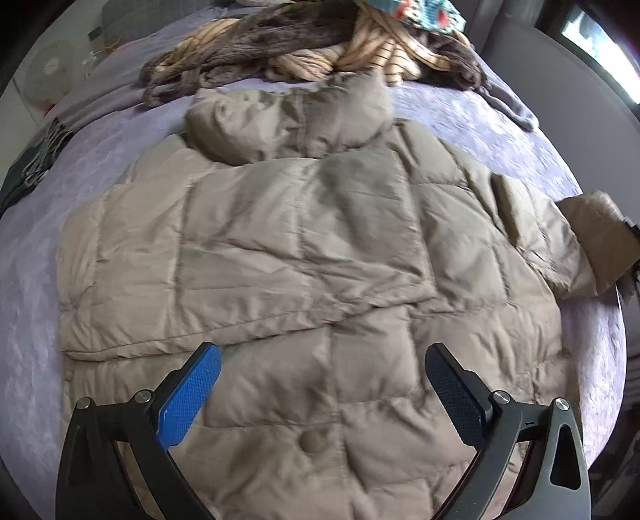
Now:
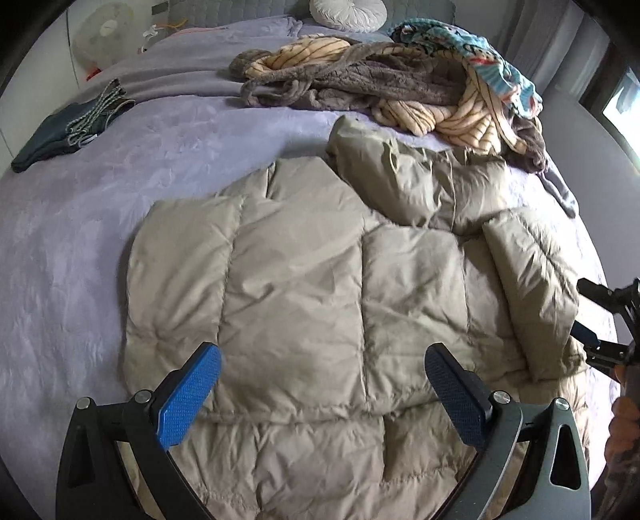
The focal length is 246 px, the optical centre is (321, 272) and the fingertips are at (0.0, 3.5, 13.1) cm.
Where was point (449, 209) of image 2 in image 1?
[295, 135]
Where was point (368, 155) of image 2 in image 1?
[201, 116]
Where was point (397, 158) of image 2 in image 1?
[227, 108]
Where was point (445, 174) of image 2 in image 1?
[290, 103]
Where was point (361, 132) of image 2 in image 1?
[203, 99]
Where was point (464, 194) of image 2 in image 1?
[317, 115]
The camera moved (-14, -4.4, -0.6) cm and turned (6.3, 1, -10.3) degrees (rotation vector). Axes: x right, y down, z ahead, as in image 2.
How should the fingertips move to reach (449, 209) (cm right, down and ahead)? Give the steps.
In image 1: (295, 135)
Lens distortion: too large to triangulate
Depth by eye ~ 22.7 cm
Right of the camera ~ 13.4 cm
Down from the camera ~ -6.5 cm
Offset = (right, down, depth) - fingertips = (13.4, -6.5, 22.7) - (0.0, 3.5, 13.1) = (13.4, -10.0, 9.6) cm
Would the fingertips close on that exact spot? no
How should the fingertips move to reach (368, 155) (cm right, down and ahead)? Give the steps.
In image 1: (201, 116)
Lens distortion: too large to triangulate
Depth by eye ~ 21.3 cm
Right of the camera ~ 4.5 cm
Down from the camera ~ -11.2 cm
Offset = (right, down, depth) - fingertips = (4.5, -11.2, 21.3) - (0.0, 3.5, 13.1) = (4.5, -14.7, 8.2) cm
Would the fingertips close on that exact spot? no
